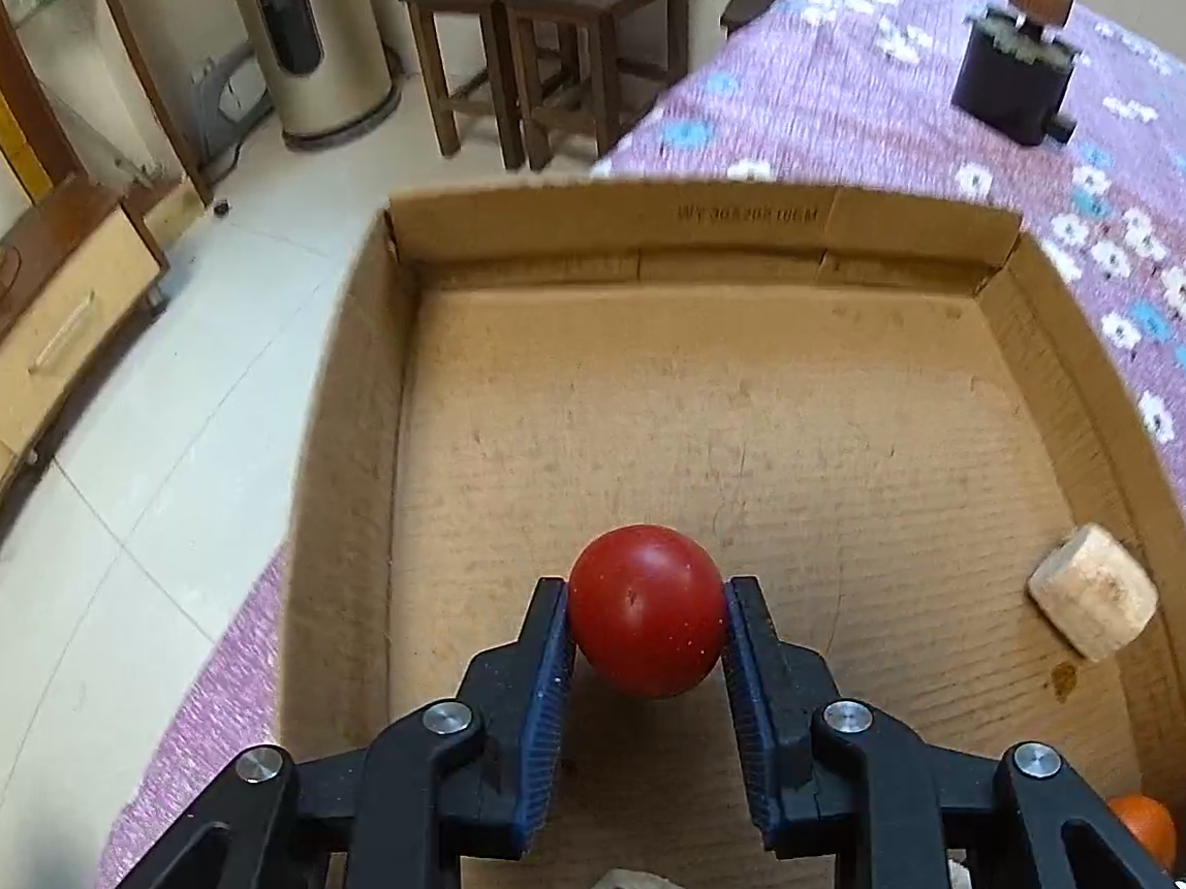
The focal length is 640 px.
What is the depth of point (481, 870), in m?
0.105
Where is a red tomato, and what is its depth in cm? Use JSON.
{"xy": [645, 592], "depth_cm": 10.4}
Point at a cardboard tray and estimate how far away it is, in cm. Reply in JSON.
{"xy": [869, 395], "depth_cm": 17.6}
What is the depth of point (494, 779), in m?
0.072
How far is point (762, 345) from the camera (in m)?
0.182
